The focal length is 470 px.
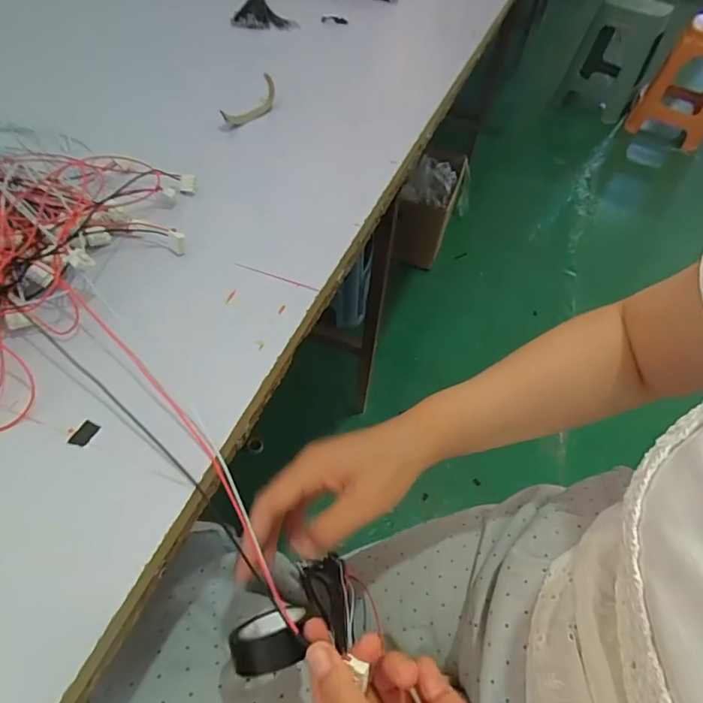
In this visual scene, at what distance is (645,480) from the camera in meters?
0.229

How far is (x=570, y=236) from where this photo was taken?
186.4 centimetres

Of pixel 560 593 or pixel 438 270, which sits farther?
pixel 438 270

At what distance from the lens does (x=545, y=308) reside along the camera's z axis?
1917 mm

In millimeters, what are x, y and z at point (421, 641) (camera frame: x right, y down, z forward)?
(62, 255, 411)

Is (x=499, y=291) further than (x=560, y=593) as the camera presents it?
Yes

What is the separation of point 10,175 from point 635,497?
0.562 meters

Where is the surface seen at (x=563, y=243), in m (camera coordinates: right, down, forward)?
(0.851, -0.432, 1.873)

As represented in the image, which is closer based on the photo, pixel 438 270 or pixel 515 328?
pixel 438 270

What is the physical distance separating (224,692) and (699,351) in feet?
1.347

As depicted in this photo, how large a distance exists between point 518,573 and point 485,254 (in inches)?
61.84

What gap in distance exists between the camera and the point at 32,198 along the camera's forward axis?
42.5 cm

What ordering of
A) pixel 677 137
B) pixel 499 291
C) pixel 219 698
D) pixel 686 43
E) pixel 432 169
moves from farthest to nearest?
1. pixel 677 137
2. pixel 686 43
3. pixel 499 291
4. pixel 432 169
5. pixel 219 698

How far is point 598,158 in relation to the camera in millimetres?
2263

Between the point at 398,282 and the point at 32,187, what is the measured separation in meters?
1.306

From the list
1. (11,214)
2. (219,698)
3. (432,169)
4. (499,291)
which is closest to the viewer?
(219,698)

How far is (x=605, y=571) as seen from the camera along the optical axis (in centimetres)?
31.9

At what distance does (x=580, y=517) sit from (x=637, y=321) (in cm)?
16.5

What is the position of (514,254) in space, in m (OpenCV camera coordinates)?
(0.637, -0.379, 1.820)

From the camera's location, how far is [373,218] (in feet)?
1.537

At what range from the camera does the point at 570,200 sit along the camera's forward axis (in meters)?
1.949

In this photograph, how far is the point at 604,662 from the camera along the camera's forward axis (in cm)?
28.3

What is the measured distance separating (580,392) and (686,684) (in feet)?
0.683
